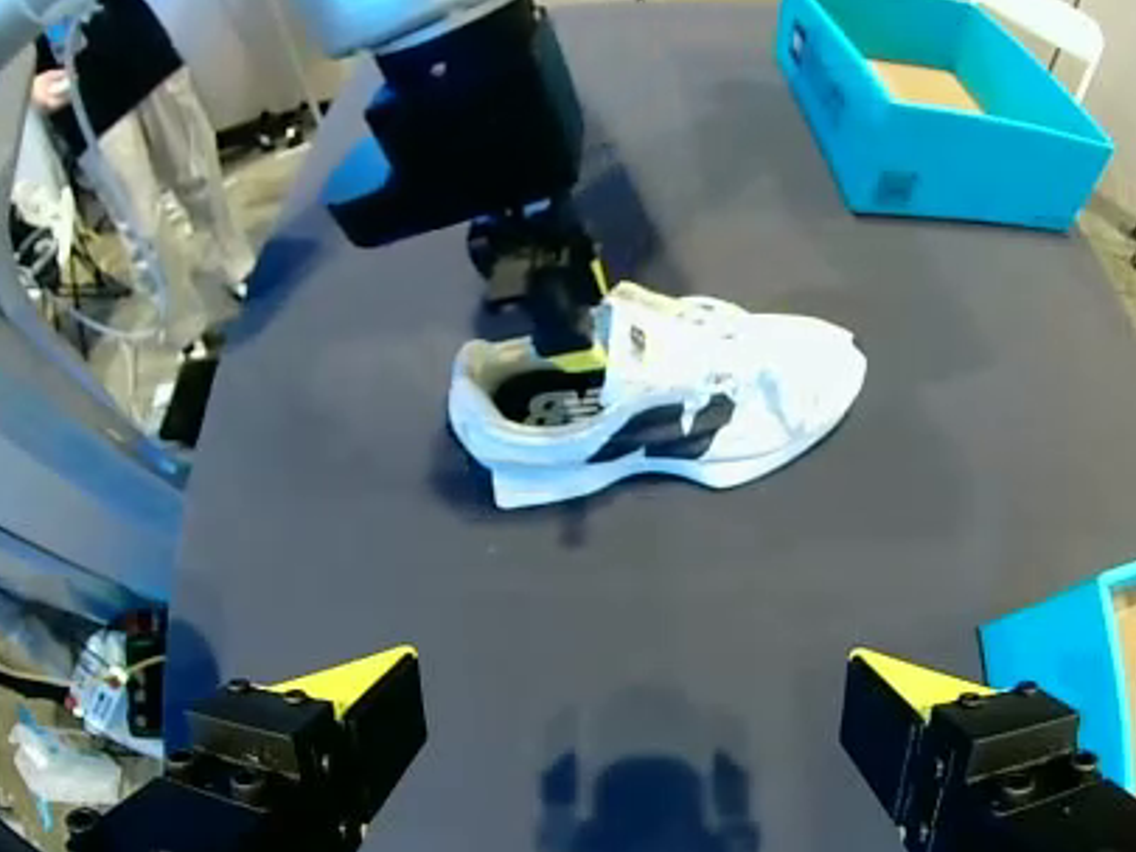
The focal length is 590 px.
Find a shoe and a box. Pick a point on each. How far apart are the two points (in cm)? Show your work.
Shoe: pixel (713, 393), depth ≈ 36.6 cm
Box: pixel (938, 119), depth ≈ 42.0 cm
Offset in the image plane ≈ 34.3 cm
Depth offset = 42.0 − 36.6 = 5.4 cm
Total distance = √(offset in the image plane² + depth offset²) = √(34.3² + 5.4²) = 34.7 cm
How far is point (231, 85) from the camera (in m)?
1.690
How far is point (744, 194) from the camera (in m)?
0.551
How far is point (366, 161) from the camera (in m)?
0.216
